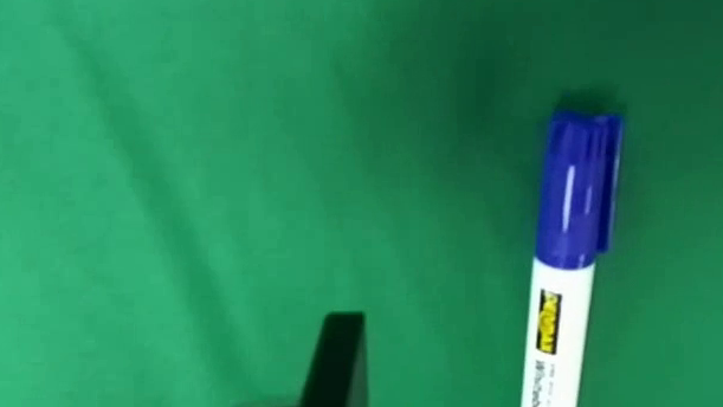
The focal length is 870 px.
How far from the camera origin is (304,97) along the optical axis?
0.215 m

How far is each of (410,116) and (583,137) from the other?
0.141 feet

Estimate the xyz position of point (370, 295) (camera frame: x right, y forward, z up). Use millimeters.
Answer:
(3, 238, -25)

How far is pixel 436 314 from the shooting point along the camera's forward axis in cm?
23.9

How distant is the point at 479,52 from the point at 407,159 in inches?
1.28

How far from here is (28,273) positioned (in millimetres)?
242

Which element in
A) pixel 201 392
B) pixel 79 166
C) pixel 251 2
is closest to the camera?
pixel 251 2

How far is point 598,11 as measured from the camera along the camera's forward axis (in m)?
0.200

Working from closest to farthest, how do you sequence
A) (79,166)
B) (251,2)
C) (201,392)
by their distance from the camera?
(251,2), (79,166), (201,392)

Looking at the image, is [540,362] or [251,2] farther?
[540,362]

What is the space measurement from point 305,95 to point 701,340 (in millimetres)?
129

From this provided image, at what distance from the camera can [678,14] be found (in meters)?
0.199

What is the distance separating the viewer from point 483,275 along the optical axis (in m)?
0.233

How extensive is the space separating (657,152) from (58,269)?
160mm

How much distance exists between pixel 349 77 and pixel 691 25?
8.2 centimetres

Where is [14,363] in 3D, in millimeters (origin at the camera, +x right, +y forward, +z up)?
(-98, 256, -46)

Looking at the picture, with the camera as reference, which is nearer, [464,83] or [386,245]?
[464,83]

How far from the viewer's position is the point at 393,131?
217 millimetres

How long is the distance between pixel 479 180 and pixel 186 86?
0.076 metres

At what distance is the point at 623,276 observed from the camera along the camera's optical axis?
230 mm

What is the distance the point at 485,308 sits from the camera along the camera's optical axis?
0.780 ft

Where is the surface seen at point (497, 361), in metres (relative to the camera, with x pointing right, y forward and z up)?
(0.039, 0.245, -0.045)

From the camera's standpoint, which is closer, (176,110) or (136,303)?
(176,110)
